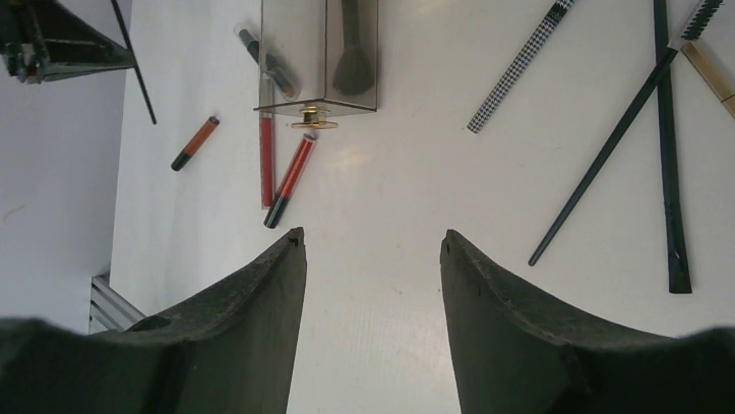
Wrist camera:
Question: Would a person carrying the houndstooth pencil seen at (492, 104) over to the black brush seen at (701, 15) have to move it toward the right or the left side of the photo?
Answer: Right

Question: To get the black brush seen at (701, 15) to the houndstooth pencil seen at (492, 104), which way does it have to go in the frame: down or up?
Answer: Down

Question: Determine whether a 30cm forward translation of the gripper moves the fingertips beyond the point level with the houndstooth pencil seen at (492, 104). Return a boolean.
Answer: True

